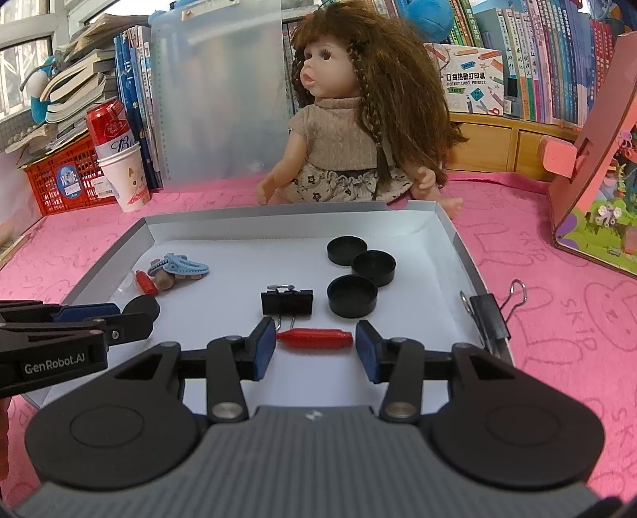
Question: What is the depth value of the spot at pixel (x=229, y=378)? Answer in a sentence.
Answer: The depth at the spot at pixel (x=229, y=378) is 7 centimetres.

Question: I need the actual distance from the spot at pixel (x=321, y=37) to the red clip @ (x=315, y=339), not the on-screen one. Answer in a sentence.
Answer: The segment joining the spot at pixel (x=321, y=37) and the red clip @ (x=315, y=339) has a length of 27 centimetres.

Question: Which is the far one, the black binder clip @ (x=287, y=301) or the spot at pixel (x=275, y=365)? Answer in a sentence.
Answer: Between the black binder clip @ (x=287, y=301) and the spot at pixel (x=275, y=365), the more distant from the lens is the black binder clip @ (x=287, y=301).

